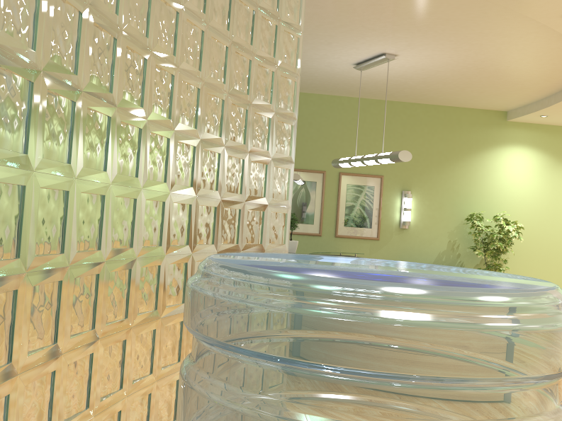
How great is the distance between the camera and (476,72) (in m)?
7.78

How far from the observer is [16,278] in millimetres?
1170

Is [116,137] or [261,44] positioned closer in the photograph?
[116,137]

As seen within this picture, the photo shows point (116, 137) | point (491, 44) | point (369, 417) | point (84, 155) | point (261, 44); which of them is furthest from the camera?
point (491, 44)

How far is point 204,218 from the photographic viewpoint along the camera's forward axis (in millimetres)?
2251

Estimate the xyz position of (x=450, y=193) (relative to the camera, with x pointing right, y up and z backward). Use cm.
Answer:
(264, 27, -996)

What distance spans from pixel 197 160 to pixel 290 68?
0.85 meters

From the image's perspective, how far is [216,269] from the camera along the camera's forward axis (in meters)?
0.45

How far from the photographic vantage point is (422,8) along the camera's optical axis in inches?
221

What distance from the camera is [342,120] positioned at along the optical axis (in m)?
9.68

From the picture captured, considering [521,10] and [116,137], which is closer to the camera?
[116,137]

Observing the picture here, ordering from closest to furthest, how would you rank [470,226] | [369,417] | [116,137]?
[369,417] → [116,137] → [470,226]

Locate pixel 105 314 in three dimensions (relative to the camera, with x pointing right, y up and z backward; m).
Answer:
(-0.46, -0.27, -1.62)

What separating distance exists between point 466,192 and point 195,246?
27.7 ft

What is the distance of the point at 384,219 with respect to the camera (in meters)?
9.78

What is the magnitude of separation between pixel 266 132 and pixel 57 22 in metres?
1.45

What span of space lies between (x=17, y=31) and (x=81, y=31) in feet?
0.93

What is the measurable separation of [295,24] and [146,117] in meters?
1.26

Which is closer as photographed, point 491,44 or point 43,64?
point 43,64

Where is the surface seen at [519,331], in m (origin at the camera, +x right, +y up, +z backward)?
(0.14, -0.07, -0.38)

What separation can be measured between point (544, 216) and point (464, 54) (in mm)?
4240

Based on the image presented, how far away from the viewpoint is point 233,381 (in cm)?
42

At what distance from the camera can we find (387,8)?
5.67 metres
